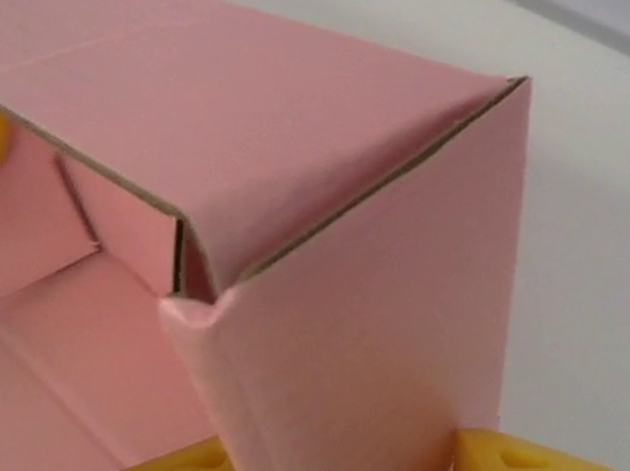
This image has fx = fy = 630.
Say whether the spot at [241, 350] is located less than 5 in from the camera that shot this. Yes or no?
Yes.

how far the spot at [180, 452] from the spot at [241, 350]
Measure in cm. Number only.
2.8

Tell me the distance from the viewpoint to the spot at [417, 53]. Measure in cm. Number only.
41.5

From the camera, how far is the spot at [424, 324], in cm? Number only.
8.7

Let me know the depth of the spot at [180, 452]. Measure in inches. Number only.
3.3

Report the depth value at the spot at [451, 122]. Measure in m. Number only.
0.080

